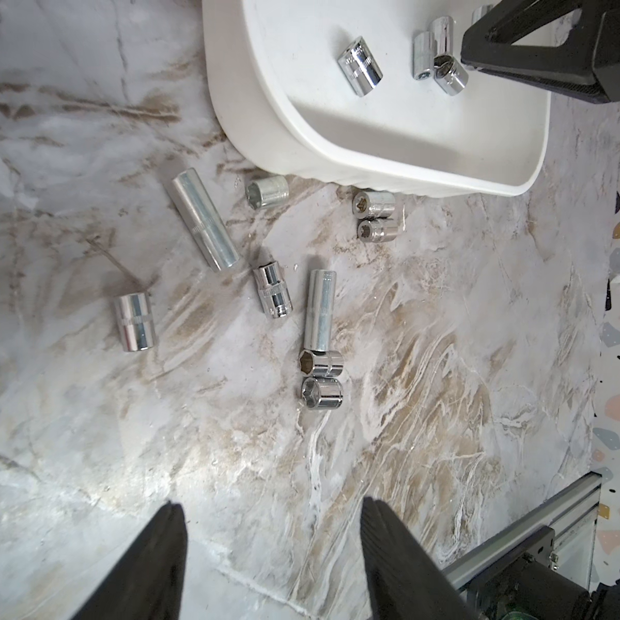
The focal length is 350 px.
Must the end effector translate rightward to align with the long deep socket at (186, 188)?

no

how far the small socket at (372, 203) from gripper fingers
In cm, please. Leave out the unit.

19.4

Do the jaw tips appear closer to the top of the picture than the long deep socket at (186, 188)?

no

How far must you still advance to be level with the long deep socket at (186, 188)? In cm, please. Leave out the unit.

11.1

